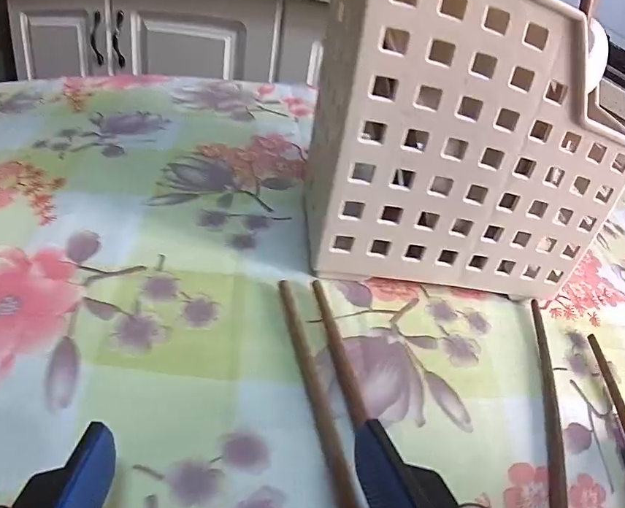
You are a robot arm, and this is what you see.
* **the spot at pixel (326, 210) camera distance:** 7.4 inches
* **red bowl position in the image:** red bowl not visible
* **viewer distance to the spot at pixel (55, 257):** 7.6 inches
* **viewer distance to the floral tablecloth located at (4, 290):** 6.7 inches
